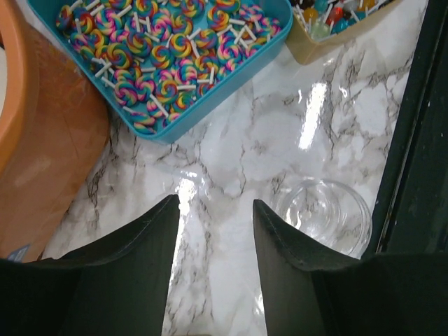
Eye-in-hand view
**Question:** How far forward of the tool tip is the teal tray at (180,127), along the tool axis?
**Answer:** About 12.4 cm, forward only.

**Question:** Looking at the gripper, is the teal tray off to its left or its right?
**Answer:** Hmm, left.

